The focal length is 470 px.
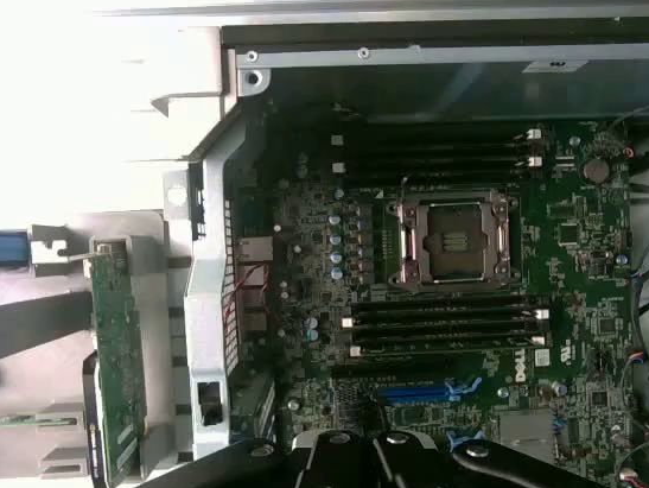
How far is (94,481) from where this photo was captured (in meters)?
0.301

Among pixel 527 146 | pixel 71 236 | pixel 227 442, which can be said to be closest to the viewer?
pixel 227 442

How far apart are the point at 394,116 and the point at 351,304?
5.68 inches

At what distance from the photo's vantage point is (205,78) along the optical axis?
209 millimetres

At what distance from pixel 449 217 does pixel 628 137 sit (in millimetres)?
160

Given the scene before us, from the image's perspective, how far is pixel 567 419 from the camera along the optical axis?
360 mm

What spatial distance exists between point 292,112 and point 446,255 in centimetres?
15.6

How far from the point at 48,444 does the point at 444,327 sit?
327mm

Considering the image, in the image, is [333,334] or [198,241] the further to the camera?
[333,334]

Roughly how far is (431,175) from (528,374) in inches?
6.89

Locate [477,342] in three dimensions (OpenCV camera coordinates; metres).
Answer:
(0.118, 0.076, 0.355)

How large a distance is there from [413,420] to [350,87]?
0.252m

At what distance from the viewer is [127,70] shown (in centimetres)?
38.0

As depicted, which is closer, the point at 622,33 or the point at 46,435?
the point at 622,33

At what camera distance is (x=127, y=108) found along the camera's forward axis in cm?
38.0

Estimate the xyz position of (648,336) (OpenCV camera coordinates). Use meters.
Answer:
(0.267, 0.076, 0.371)

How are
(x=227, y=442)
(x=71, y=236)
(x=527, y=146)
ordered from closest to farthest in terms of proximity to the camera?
1. (x=227, y=442)
2. (x=527, y=146)
3. (x=71, y=236)

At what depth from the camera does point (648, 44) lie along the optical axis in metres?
0.209

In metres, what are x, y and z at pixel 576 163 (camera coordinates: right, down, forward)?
(0.197, -0.063, 0.360)

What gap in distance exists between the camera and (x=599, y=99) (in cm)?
31.2

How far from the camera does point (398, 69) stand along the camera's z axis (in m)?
0.230

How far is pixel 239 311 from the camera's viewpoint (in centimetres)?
32.8

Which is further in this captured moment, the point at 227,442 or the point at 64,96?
the point at 64,96
